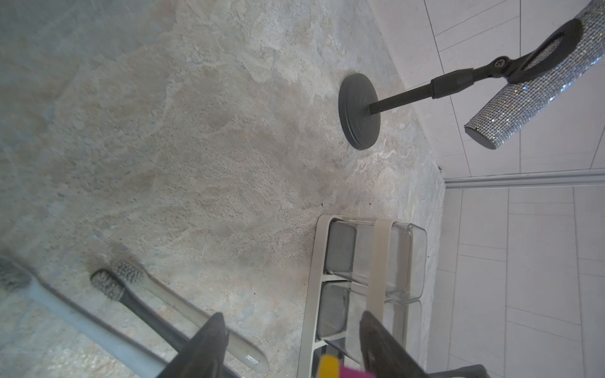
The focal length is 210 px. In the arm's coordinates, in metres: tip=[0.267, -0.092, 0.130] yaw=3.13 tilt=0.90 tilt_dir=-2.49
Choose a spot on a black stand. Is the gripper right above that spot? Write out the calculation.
Black stand: pixel (360, 106)
Where the gripper would land: (197, 266)
Offset right in the picture: about 0.234 m
Offset up in the picture: about 0.190 m
Picture right, in the arm's axes = (cos(yaw), sin(yaw)) = (cos(3.13), sin(3.13)) = (-1.000, 0.012)
Picture up, in the arm's axes = (-sin(yaw), cos(yaw)) = (-0.012, -1.000)
Move = offset right * picture right + offset up * picture up = 0.234 * (-1.000, 0.012) + 0.190 * (-0.012, -1.000) = (-0.236, -0.187) m
Goal = tip + move = (0.267, -0.092) + (-0.236, -0.187) = (0.031, -0.279) m
Distance to move = sqrt((-0.236)^2 + (-0.187)^2) = 0.301 m
Lined up (within 0.02 m)? 0.301 >= 0.02, so no
